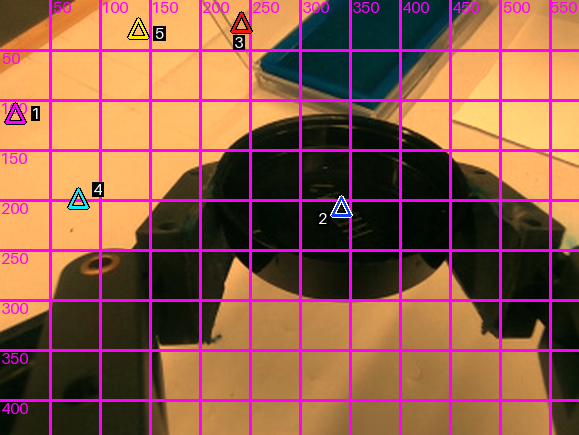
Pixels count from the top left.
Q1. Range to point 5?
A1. 32.9 centimeters.

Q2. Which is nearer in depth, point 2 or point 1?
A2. Point 2.

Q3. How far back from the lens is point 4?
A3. 22.7 centimeters.

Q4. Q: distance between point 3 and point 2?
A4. 26.2 centimeters.

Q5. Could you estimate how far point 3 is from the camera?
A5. 30.0 centimeters.

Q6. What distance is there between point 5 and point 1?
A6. 11.4 centimeters.

